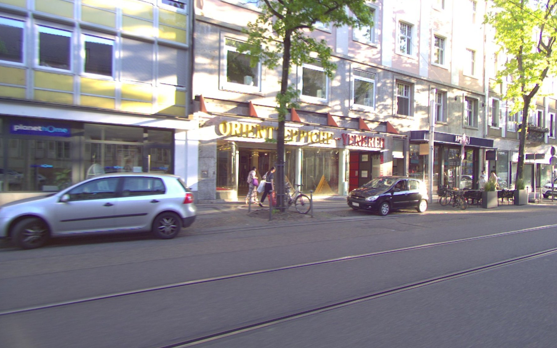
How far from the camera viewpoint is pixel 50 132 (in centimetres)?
1068

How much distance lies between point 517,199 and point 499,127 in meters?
11.7

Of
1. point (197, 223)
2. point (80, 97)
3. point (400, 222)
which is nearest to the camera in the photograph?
point (197, 223)

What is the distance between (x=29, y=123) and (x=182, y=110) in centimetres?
515

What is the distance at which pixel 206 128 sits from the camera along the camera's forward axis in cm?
1332

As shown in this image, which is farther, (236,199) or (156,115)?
(236,199)

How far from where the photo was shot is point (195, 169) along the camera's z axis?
1310cm

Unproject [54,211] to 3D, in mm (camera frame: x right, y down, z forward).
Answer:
(-4508, 729, 6121)

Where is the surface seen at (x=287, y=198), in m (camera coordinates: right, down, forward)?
(0.37, 0.96, 12.18)

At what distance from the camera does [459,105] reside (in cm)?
2283

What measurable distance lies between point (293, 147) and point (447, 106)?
1347 centimetres

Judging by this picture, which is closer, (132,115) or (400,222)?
(400,222)

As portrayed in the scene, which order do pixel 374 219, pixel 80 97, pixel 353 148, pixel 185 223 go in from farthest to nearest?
pixel 353 148 → pixel 80 97 → pixel 374 219 → pixel 185 223

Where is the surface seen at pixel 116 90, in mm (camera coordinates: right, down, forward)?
(-6168, -3063, 11545)

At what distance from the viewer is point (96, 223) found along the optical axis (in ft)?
21.2

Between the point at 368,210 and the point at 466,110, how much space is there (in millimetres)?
17434

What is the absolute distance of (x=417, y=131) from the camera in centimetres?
1939

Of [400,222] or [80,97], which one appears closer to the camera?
[400,222]

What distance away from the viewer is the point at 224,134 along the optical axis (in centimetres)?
1373

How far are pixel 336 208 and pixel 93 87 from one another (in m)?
10.2

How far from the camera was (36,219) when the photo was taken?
6007 mm

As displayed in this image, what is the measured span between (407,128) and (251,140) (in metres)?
11.0

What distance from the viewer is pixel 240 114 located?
12478 millimetres
